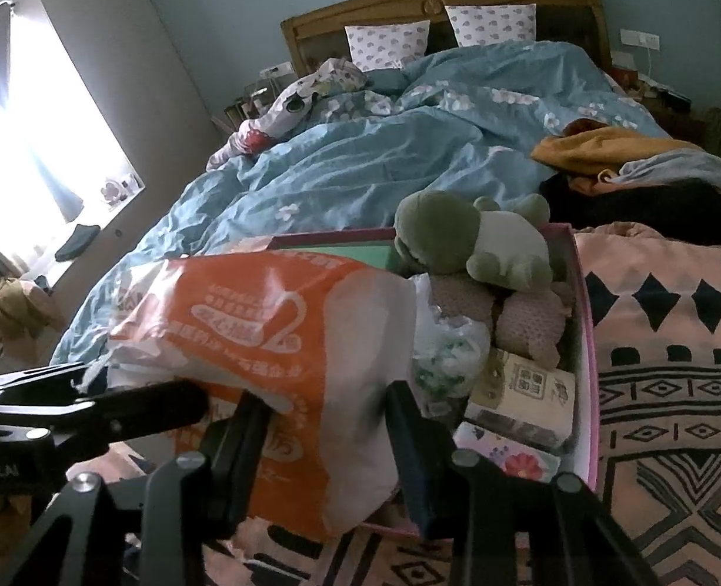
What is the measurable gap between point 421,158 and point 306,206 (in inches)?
11.43

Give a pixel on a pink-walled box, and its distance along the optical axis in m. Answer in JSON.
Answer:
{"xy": [588, 388], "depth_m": 0.179}

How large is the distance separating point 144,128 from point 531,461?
8.290 feet

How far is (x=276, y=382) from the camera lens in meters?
0.10

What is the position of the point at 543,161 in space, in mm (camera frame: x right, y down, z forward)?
(378, -267, 642)

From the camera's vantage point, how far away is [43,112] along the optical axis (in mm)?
1307

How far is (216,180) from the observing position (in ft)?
3.49

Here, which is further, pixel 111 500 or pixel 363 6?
pixel 363 6

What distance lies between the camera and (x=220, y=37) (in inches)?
71.90

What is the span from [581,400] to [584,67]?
1.36 m

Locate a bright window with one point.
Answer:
(2, 123)

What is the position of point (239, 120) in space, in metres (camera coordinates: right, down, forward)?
(-0.741, -1.092, 2.016)

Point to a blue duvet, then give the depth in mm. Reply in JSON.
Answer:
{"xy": [339, 153], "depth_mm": 805}

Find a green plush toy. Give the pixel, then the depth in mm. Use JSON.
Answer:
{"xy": [461, 237], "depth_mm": 238}

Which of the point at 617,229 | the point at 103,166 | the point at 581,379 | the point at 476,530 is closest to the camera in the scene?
the point at 476,530

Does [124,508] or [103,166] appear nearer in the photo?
[124,508]

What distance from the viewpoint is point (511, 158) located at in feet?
2.17

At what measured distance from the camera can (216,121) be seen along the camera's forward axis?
2.32 m

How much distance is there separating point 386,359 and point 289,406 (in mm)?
35

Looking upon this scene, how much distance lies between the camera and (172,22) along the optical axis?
69.14 inches

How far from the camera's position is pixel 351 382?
10.4 cm
